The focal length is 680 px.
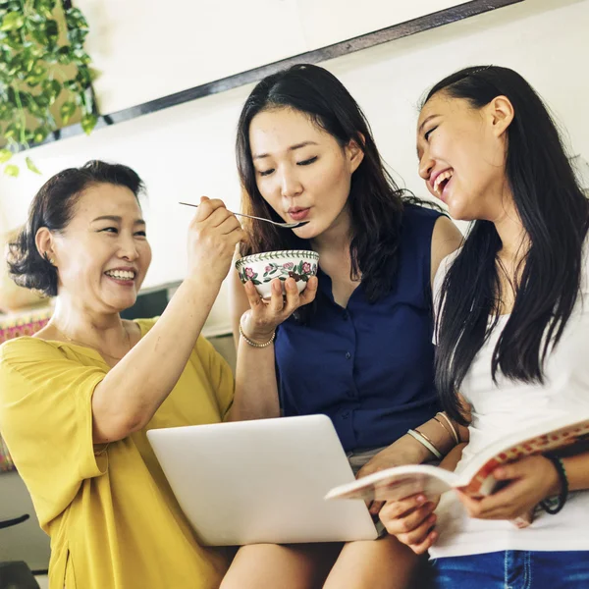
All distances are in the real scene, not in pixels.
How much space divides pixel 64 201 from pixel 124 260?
0.48 feet

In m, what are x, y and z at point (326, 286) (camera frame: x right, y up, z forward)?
(0.06, 0.01, 1.18)

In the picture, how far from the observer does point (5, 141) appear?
1691 millimetres

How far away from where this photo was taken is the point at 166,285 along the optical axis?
5.13ft

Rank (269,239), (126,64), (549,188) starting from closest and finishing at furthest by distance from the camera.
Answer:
(549,188), (269,239), (126,64)

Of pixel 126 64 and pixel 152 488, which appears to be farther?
pixel 126 64

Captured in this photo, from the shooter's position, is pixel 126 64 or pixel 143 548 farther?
pixel 126 64

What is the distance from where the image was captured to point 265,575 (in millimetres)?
979

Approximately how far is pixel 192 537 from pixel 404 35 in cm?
92

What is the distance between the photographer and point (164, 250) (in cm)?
156

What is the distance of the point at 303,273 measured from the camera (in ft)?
3.38

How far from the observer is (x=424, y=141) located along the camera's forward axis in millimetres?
1010

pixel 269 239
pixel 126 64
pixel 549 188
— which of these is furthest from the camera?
pixel 126 64

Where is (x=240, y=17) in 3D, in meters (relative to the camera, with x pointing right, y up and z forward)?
(-0.11, 0.56, 1.36)

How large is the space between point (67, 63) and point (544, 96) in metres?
1.05

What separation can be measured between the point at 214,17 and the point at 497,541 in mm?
1113

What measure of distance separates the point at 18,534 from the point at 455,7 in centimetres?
132

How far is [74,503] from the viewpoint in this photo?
1.04 meters

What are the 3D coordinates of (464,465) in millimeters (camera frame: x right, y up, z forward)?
(240, -242, 955)

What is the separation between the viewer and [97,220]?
3.86ft

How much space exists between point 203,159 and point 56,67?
0.48 m

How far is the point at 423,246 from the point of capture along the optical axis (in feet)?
3.73

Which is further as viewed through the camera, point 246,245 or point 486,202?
point 246,245
